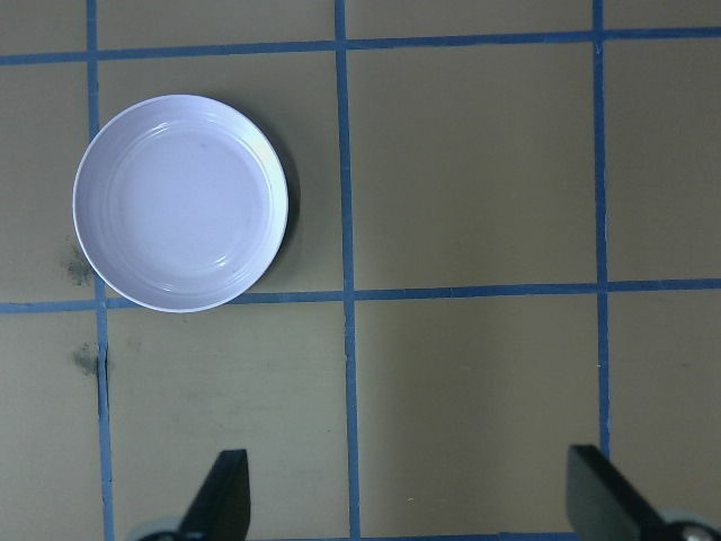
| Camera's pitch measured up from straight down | 2 deg |
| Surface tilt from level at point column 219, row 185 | 1 deg |
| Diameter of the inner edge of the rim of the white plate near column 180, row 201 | 18.8 centimeters |
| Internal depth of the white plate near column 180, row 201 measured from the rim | 2.3 centimeters |
